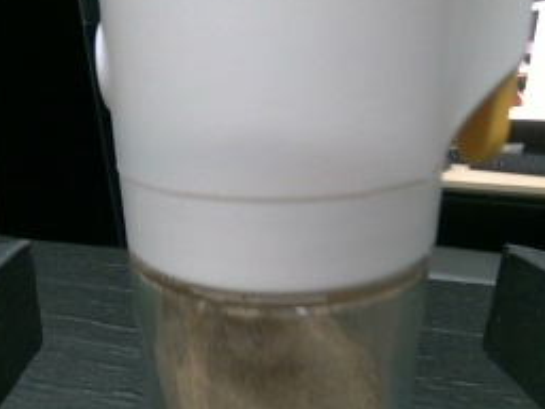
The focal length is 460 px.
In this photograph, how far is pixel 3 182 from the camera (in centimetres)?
121.2

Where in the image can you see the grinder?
(299, 182)

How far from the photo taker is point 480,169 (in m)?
1.536

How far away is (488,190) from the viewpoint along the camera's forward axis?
1.432m

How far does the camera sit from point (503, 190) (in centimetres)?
140.9

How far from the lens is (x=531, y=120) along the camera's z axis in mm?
1713

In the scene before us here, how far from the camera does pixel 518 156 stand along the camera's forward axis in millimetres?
1602
